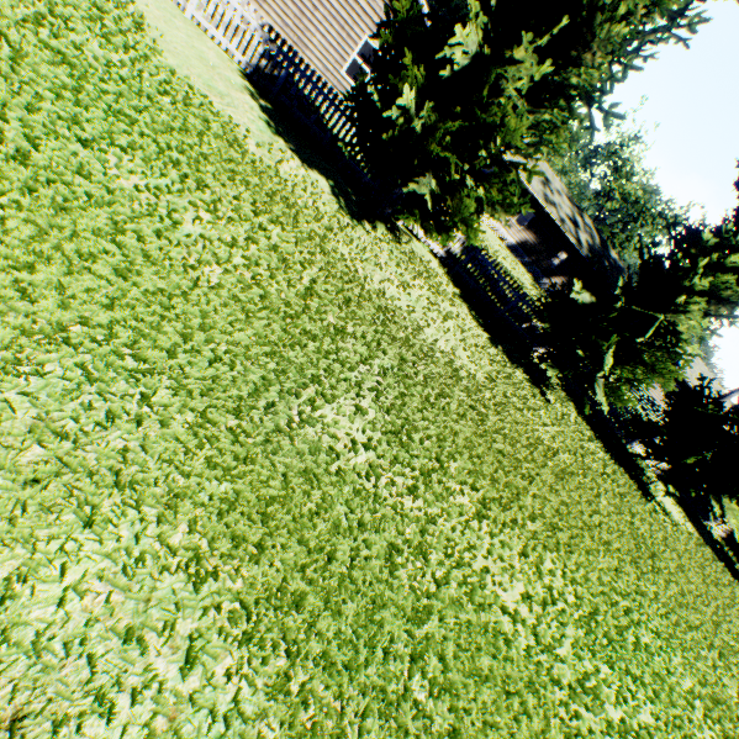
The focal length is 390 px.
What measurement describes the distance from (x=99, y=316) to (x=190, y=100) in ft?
19.1

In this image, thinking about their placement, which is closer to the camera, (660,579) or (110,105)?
(110,105)

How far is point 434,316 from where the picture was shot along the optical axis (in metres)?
9.75

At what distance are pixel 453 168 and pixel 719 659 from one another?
43.2ft

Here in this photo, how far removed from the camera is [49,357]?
2.89m

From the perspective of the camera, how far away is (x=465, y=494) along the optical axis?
5.83m

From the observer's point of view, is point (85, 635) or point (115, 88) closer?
point (85, 635)

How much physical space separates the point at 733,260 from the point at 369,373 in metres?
9.85

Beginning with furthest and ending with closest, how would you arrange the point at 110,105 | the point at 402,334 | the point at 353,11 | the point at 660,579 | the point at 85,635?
the point at 353,11
the point at 660,579
the point at 402,334
the point at 110,105
the point at 85,635

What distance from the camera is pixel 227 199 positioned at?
604 centimetres

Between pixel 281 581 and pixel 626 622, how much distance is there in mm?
7116

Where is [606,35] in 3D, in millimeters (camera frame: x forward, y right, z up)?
(7250, 4303, 6051)

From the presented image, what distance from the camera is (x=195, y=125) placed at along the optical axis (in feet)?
21.7

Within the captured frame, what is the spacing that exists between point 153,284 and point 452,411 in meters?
5.04

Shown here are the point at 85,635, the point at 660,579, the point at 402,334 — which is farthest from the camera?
the point at 660,579

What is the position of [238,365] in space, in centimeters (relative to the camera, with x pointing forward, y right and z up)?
(421, -138, 3)

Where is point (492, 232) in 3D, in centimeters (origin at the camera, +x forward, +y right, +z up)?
(3418, 1067, 1175)

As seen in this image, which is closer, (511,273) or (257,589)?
(257,589)

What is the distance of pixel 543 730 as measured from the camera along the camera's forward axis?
13.3 feet

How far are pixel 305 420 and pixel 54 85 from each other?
492 cm

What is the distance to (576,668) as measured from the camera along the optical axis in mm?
5157

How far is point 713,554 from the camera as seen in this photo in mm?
17713

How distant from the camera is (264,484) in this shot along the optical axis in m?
3.49
